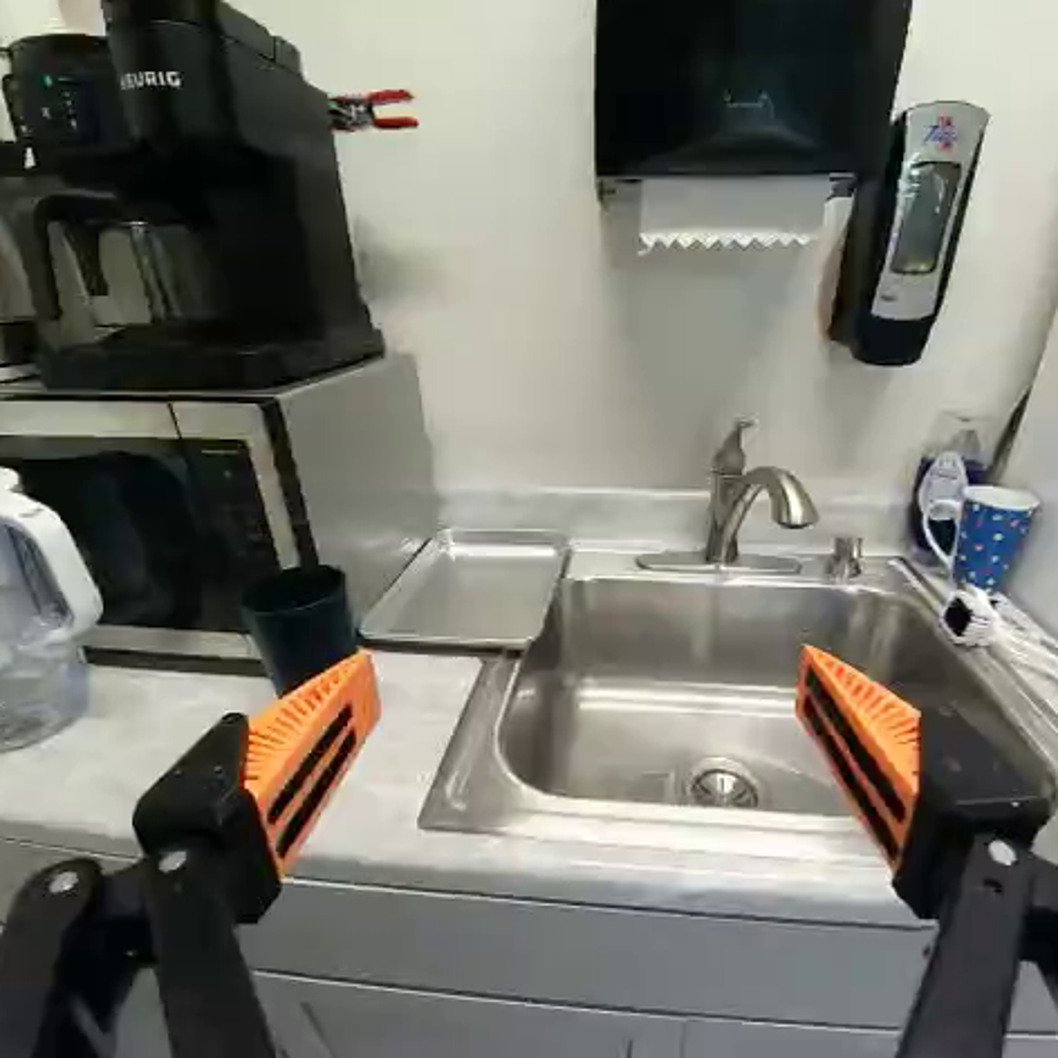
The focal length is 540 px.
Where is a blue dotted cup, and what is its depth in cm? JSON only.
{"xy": [994, 525], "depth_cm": 72.9}
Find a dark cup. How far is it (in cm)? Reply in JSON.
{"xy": [297, 622], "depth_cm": 46.5}
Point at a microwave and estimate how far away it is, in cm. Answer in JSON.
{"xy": [191, 496], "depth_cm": 53.0}
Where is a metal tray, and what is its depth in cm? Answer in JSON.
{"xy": [476, 588], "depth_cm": 80.2}
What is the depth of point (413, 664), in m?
0.65
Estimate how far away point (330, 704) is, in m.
0.15
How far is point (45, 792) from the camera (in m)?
0.49
